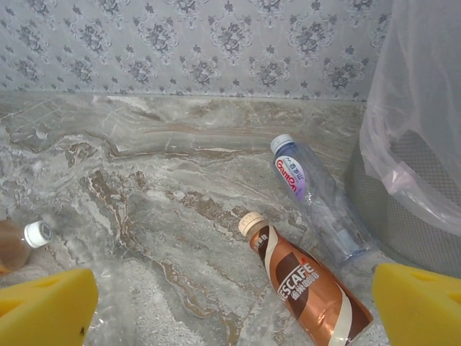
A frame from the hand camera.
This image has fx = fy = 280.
- Suppose a robot labels objects in order along a horizontal pass, and the blue-label bottle at pixel (x=317, y=194) gets an earlier label than the bag liner. Did it start at the left or right?
- left
- If the camera had to dodge the blue-label bottle at pixel (x=317, y=194), which way should it dodge, right or left?
- left
- With a dark bar growing down from the image's top, would the bag liner stay uncovered longer than the blue-label bottle at pixel (x=317, y=194)?
- no
- A graduated filter darkens the photo progressively toward its bottom edge. Which of the bag liner or the blue-label bottle at pixel (x=317, y=194) gets darkened more?
- the blue-label bottle
- Would a stick that only spans the distance from the camera to the bag liner be long enough to touch the blue-label bottle at pixel (x=317, y=194) from the camera?
- no
- If the blue-label bottle at pixel (x=317, y=194) and the bag liner swapped places, would the blue-label bottle at pixel (x=317, y=194) look smaller to the camera afterward?
- no
